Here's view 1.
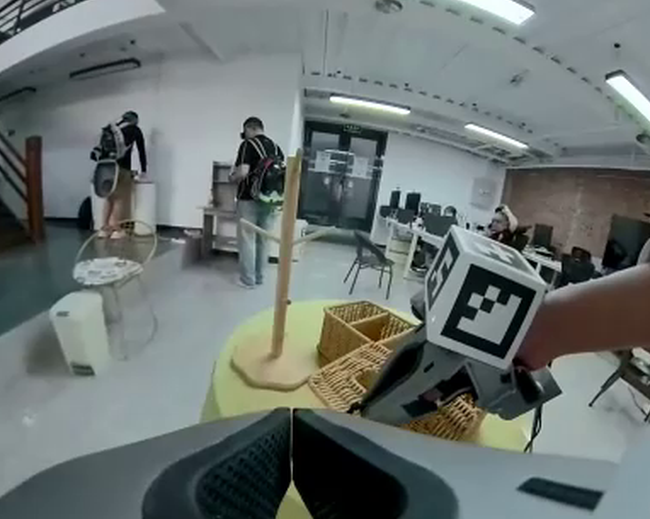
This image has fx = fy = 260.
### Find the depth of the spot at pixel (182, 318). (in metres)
1.76 m.

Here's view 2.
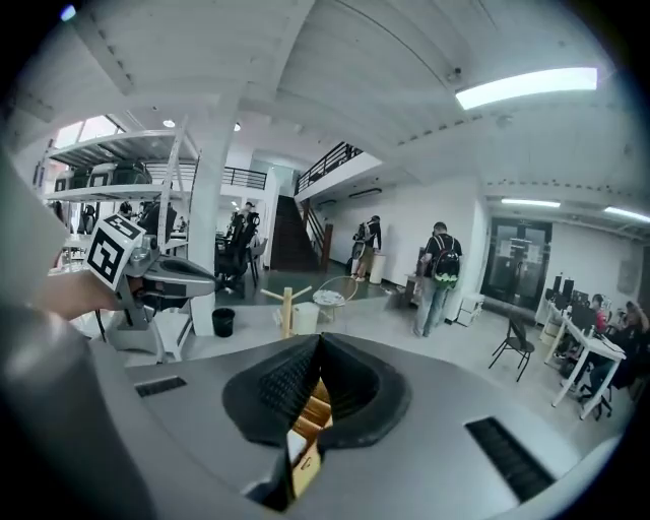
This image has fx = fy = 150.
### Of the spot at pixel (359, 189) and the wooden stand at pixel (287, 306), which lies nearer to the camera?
The wooden stand at pixel (287, 306).

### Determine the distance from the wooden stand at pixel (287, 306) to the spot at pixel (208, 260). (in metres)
1.39 m.

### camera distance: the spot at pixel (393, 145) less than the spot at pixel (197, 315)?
No.

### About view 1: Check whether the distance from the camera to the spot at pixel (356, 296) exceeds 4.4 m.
No.

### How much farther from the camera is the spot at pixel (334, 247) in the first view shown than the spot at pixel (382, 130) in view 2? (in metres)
3.46 m.

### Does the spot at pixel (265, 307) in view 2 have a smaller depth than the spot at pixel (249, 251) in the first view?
Yes.

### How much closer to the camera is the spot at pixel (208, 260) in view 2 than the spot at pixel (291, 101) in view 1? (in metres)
1.76 m.

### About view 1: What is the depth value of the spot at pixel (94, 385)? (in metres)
0.93 m.

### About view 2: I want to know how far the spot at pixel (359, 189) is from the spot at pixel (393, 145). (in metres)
2.23 m.

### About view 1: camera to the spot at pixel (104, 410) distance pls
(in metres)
0.83 m.

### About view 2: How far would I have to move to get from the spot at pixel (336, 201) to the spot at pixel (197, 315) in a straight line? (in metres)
5.35 m.

